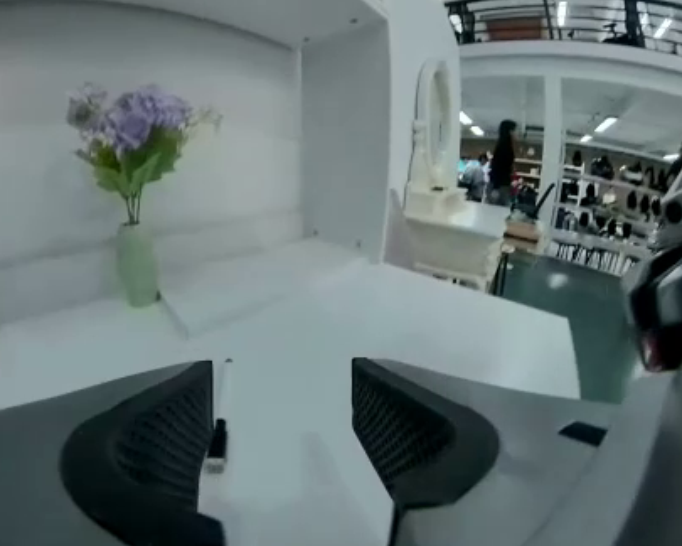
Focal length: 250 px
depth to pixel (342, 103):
20in
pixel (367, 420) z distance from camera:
3in
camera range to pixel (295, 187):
25in
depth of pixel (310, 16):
14in
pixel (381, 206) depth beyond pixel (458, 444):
19in
